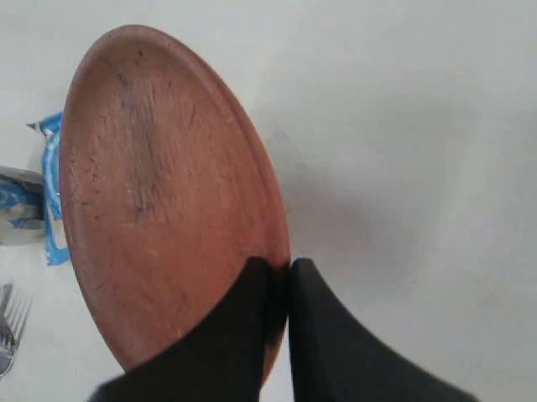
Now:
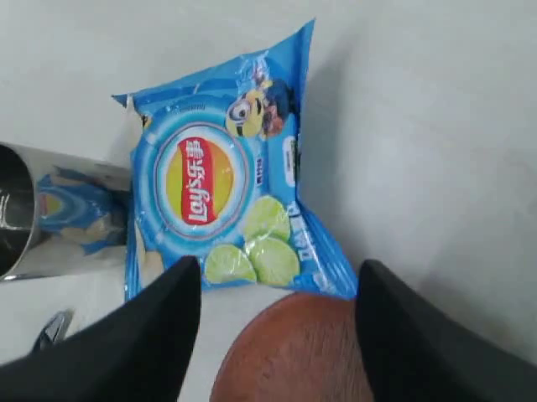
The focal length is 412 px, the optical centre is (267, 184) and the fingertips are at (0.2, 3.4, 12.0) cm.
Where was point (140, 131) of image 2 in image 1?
[45, 144]
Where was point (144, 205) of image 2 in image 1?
[50, 190]
